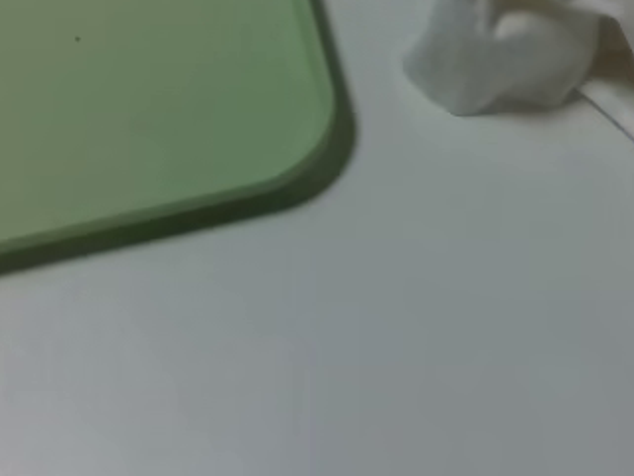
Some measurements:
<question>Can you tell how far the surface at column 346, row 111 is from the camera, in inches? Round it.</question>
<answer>approx. 14 in</answer>
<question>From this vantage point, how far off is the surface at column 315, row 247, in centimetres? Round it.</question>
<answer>approx. 34 cm</answer>
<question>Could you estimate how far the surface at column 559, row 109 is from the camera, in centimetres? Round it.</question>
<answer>approx. 36 cm</answer>
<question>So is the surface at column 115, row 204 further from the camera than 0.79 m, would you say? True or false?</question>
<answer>false</answer>
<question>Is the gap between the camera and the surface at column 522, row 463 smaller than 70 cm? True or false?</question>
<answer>true</answer>
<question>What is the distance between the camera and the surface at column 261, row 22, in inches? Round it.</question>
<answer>approx. 15 in</answer>
